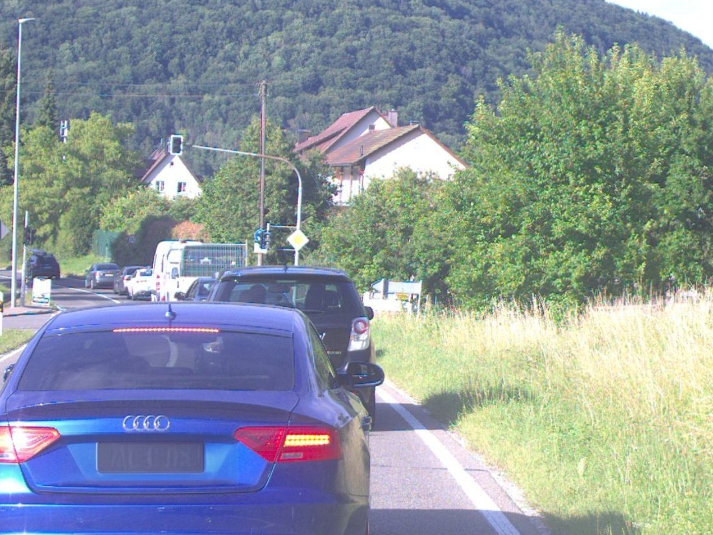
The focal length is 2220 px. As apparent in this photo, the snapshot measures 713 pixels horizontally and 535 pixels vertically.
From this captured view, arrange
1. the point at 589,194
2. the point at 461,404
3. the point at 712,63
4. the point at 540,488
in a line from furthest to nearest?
the point at 712,63
the point at 589,194
the point at 461,404
the point at 540,488

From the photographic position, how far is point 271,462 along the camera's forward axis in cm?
859

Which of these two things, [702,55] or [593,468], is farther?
[702,55]

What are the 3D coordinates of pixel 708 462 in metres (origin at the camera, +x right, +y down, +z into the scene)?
(2.59, 1.43, 16.30)

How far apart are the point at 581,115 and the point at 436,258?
32775 mm

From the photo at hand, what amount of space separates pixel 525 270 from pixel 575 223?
1.44 m

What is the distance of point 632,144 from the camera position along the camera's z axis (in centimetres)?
4679

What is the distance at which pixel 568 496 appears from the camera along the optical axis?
1453cm

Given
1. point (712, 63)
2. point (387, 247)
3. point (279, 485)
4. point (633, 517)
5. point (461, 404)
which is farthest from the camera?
point (387, 247)

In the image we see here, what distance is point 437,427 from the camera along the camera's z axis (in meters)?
22.0

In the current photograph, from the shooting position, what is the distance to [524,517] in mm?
13994

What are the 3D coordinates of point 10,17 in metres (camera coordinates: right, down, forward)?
(-8.36, -6.00, 53.88)

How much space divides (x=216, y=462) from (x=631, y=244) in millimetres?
39372

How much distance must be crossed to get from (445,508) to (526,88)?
35611mm

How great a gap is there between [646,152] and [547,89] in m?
2.65

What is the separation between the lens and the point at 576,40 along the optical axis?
48.7 metres

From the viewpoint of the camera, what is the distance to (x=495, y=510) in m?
14.4

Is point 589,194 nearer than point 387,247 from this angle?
Yes

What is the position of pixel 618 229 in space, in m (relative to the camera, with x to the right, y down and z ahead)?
(5.64, -0.81, 47.80)

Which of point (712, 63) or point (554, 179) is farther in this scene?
point (712, 63)

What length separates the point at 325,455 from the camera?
8.96 m

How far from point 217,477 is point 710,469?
7581 mm

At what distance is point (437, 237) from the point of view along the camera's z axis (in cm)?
7915
